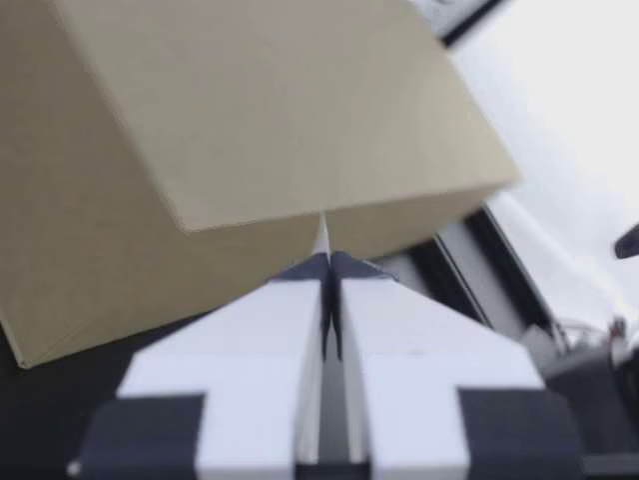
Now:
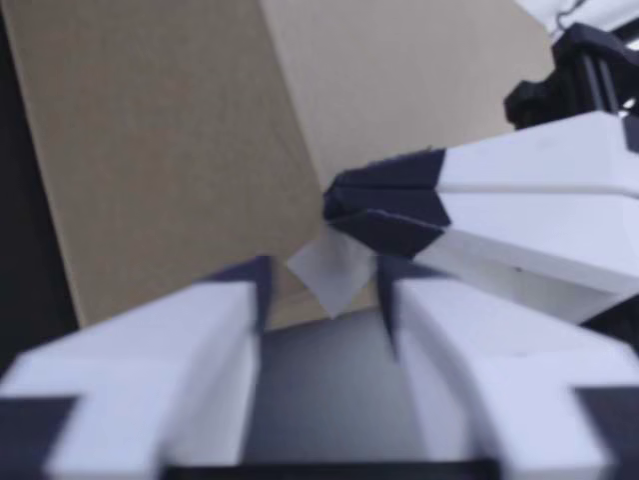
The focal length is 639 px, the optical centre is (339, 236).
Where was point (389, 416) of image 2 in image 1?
[323, 377]
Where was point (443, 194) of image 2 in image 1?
moved
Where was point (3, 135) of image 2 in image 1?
out of view
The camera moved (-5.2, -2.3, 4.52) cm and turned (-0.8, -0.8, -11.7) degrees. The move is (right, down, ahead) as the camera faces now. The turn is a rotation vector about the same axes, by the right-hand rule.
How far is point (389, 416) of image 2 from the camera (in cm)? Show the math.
Match in image 1: (323, 377)
Lens distortion: small
With the camera's turn undone = (323, 377) rotated by (0.8, 0.8, 11.7) degrees = (305, 362)
Disparity in x = 305 - 389 = -84 px
Pixels from centre = 305 - 339 = -34 px
Depth = (focal length · move right - pixels from centre · move ahead) / disparity = (639 · (-5.2) - (-34) · 4.52) / (-84) = (-3322.8 - (-153.68)) / (-84) = -3169.12 / (-84) = 37.7 cm
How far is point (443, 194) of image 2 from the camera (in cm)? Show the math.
Match in image 1: it moved, so can't triangulate
Estimated depth ≈ 14.4 cm
